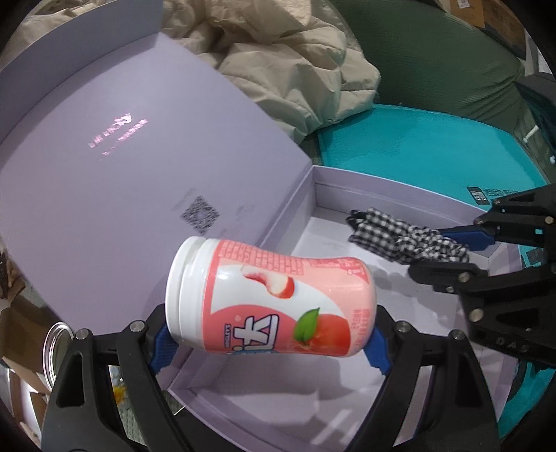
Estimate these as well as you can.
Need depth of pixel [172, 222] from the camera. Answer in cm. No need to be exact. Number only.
12
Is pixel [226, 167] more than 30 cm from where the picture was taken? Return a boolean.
False
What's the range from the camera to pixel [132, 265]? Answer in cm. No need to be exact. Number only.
10
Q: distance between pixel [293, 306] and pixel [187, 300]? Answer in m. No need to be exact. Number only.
0.04
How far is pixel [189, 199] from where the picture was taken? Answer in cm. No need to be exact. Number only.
13
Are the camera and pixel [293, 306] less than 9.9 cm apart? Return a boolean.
True
